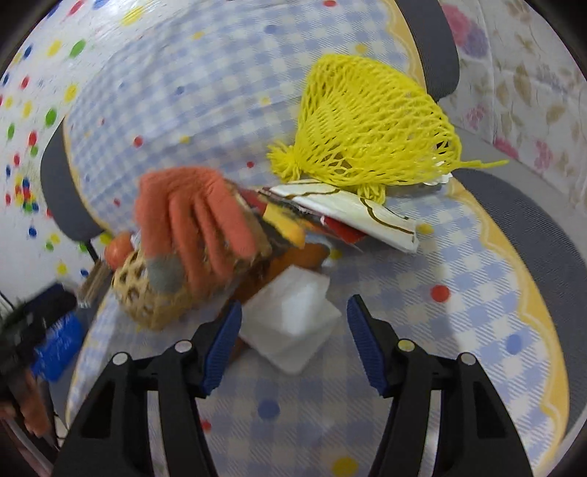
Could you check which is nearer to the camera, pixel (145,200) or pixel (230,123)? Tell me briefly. The nearer to the camera, of pixel (145,200) and pixel (230,123), is pixel (145,200).
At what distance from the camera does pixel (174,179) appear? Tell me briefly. The distance between the lens and pixel (174,179) is 0.127 m.
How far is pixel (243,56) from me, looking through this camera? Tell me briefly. The depth of pixel (243,56) is 0.189 m.
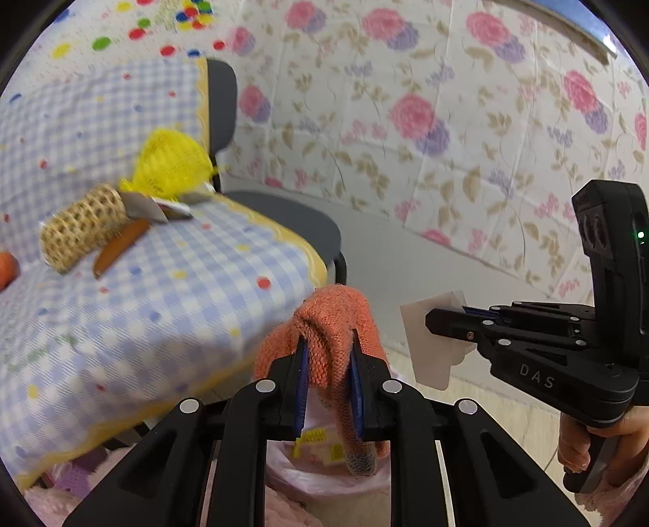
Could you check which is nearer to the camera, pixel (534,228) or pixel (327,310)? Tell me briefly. The nearer to the camera, of pixel (534,228) and pixel (327,310), is pixel (327,310).
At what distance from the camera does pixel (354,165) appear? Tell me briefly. The distance between the lens and pixel (354,165) is 0.586 m.
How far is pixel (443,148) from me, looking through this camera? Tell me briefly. The depth of pixel (443,148) is 0.462 m.
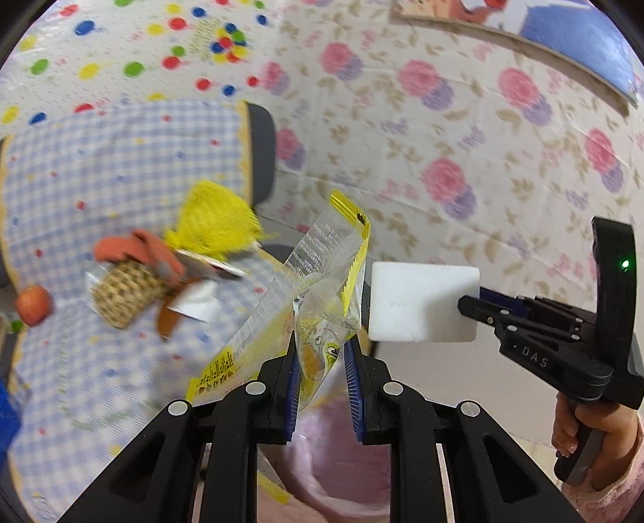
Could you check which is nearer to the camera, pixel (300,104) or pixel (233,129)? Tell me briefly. The nearer to the camera, of pixel (300,104) and pixel (233,129), is pixel (233,129).
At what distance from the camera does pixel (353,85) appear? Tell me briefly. The distance between the lens and pixel (353,85) is 0.585 m.
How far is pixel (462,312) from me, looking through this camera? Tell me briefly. The depth of pixel (462,312) is 0.197 m.
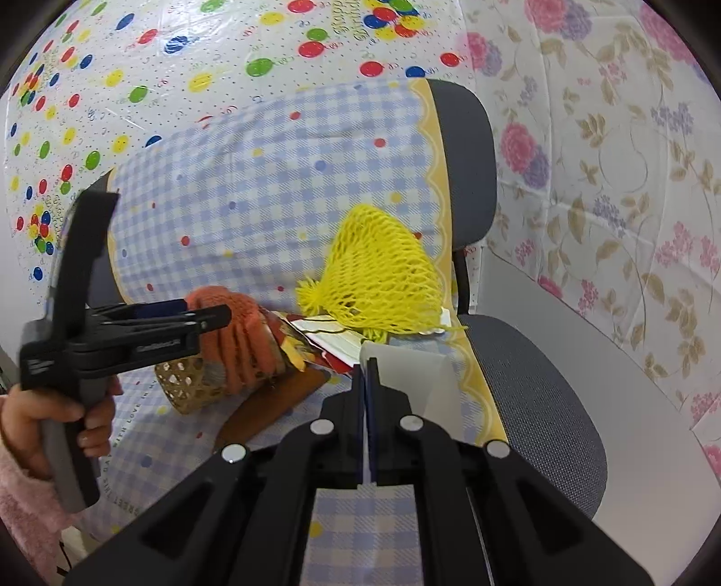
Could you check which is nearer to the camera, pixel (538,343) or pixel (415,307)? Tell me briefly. The nearer to the camera, of pixel (538,343) and pixel (415,307), is pixel (415,307).
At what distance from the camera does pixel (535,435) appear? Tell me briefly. The distance between the lens and pixel (535,435) is 0.192 m.
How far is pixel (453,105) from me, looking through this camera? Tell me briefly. The depth of pixel (453,105) is 0.299 m.
